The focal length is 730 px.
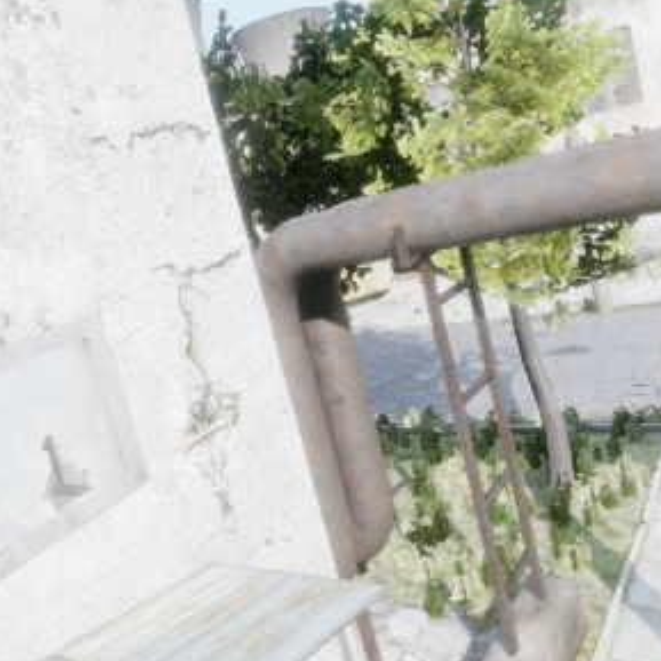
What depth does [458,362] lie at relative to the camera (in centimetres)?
2013

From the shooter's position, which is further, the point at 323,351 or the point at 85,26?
the point at 323,351

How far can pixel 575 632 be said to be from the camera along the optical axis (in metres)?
8.43

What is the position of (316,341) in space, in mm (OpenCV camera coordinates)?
(-187, 121, 8627)

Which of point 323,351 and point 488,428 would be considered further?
point 488,428

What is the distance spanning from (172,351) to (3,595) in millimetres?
2114

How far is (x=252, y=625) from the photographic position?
4654 mm

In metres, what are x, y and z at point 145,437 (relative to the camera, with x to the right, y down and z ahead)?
(-1.40, 0.80, 5.43)

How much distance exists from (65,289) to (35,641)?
2266 mm

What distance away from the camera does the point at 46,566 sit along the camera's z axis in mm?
4654

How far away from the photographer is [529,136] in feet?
28.6

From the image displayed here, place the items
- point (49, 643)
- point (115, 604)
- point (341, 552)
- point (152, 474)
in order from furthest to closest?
1. point (341, 552)
2. point (152, 474)
3. point (115, 604)
4. point (49, 643)

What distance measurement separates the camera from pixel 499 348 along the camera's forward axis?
67.1ft

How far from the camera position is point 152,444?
548 centimetres

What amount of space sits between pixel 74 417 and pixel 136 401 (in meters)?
19.4

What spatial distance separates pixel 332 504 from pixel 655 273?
62.9ft

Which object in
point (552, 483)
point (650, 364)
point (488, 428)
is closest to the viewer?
point (552, 483)

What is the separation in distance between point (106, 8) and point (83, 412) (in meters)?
20.2

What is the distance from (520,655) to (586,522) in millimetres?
3589

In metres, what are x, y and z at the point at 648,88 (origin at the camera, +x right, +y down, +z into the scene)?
(10.46, -8.09, 24.75)

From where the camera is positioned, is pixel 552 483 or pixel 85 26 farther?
pixel 552 483

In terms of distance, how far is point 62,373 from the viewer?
99.1 ft

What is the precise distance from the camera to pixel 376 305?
3100 cm
